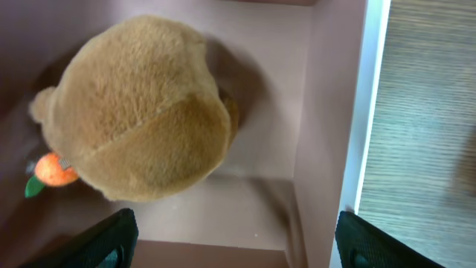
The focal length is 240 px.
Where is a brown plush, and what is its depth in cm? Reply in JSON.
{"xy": [134, 116], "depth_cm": 9.7}
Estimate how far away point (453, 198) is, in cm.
19.2
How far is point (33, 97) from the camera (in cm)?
17.9
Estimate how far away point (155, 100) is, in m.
0.096
